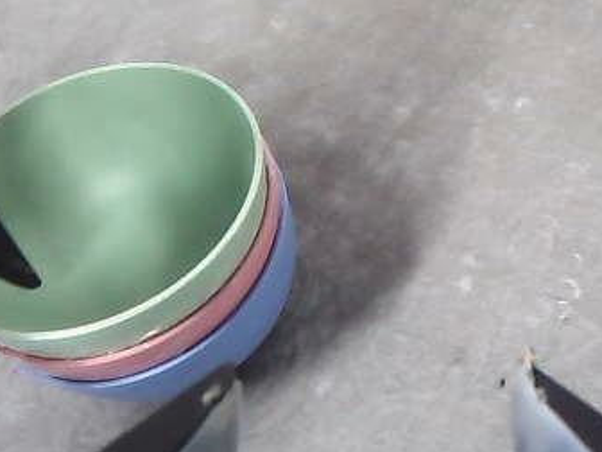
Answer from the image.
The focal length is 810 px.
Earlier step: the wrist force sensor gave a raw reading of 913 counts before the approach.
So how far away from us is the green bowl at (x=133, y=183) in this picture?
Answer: Maybe 0.432 m.
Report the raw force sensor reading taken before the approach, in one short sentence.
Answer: The raw force sensor reading was 913 counts.
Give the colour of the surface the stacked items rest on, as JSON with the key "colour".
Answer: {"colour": "grey"}
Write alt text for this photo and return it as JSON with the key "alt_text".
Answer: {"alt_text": "A stack of green, pink and blue bowls on a grey surface, with gripper fingers at the bottom edge."}
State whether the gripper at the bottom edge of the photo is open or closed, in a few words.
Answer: The gripper is open.
